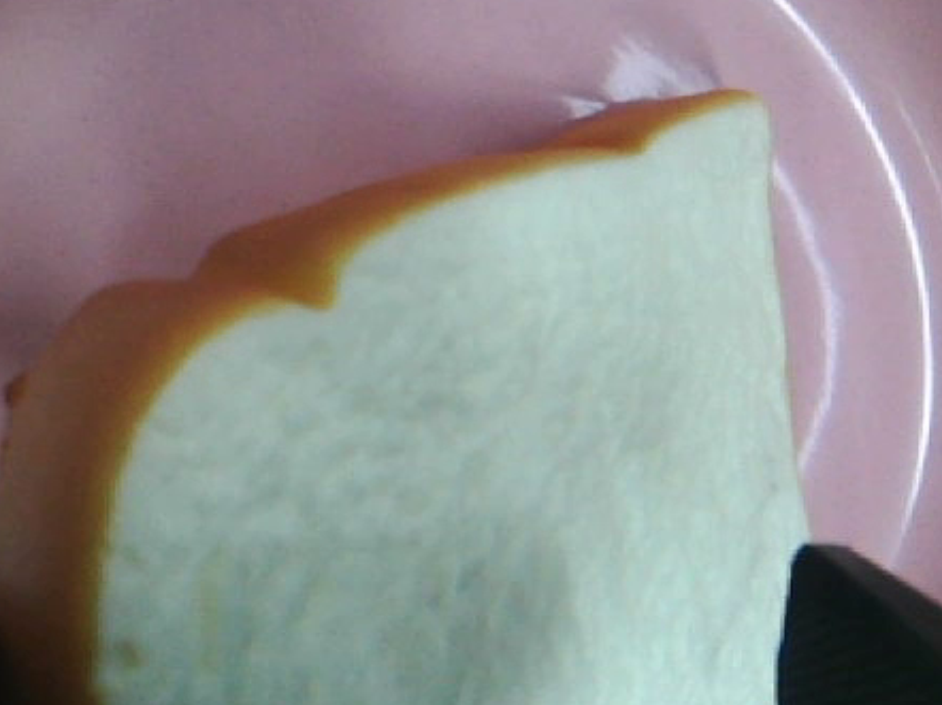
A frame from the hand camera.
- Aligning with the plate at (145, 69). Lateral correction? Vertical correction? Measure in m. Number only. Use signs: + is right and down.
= -0.040, -0.055
